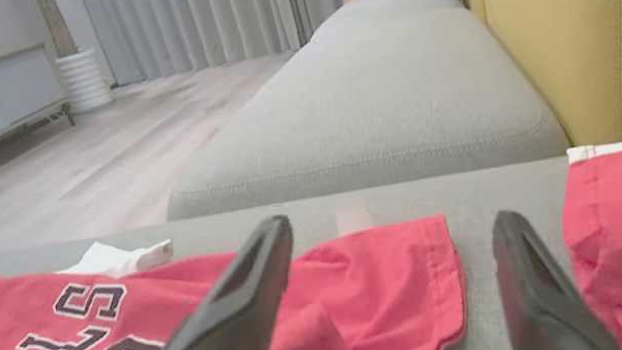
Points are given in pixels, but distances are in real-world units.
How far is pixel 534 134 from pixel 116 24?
402.6cm

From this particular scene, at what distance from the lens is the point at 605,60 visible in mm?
497

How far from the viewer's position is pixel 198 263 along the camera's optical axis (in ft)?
1.124

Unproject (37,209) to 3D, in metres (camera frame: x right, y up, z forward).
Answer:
(-0.960, -0.123, 1.915)

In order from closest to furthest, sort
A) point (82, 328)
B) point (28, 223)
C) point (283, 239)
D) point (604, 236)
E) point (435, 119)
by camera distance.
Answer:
1. point (283, 239)
2. point (604, 236)
3. point (82, 328)
4. point (435, 119)
5. point (28, 223)

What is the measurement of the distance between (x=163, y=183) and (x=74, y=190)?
0.429m

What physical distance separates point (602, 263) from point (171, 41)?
4138 mm

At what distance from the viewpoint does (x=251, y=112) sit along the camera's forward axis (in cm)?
88.2

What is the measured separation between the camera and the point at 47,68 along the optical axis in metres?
3.051

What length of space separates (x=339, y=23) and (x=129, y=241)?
1.350 m

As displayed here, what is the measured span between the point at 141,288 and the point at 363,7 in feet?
6.000

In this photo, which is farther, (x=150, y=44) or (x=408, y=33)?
(x=150, y=44)

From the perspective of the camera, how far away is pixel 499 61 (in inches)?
33.31

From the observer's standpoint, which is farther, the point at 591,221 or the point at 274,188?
the point at 274,188

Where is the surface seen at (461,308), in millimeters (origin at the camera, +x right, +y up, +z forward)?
(77, -69, 247)

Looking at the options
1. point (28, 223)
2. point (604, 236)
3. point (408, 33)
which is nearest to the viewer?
point (604, 236)

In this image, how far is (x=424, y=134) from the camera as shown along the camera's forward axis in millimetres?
622

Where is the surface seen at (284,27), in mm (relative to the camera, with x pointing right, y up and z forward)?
(-187, 1079, 3780)

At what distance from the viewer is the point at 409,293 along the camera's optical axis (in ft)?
0.866

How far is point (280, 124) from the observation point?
75.8 centimetres

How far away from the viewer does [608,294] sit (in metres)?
0.193

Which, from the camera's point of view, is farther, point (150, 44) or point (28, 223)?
point (150, 44)

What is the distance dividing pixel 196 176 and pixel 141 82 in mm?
3737
